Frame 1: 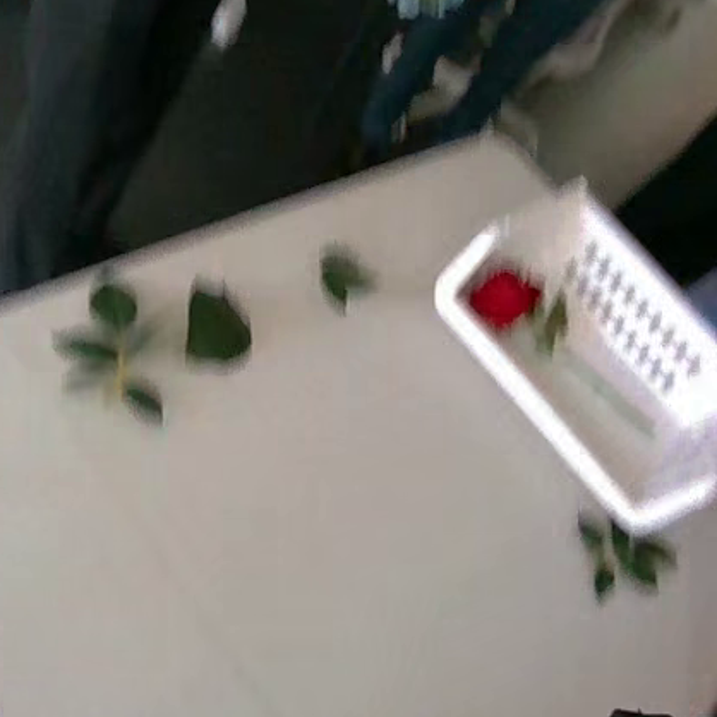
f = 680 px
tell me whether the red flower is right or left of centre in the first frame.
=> right
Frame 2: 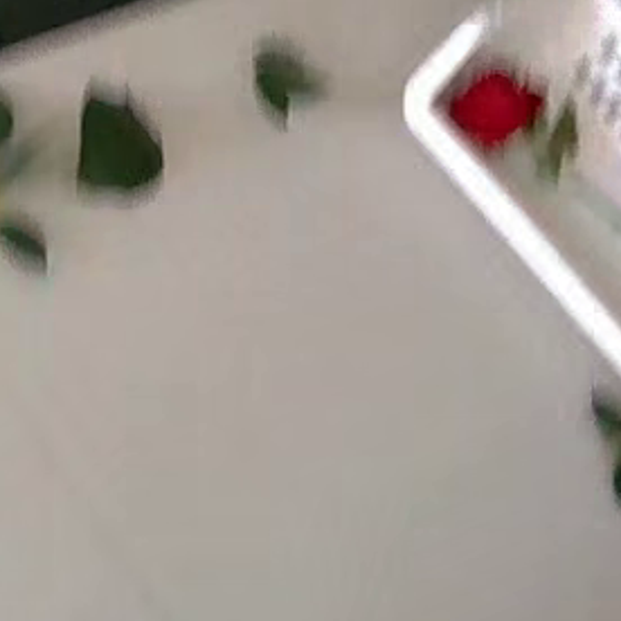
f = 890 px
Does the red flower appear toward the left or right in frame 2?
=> right
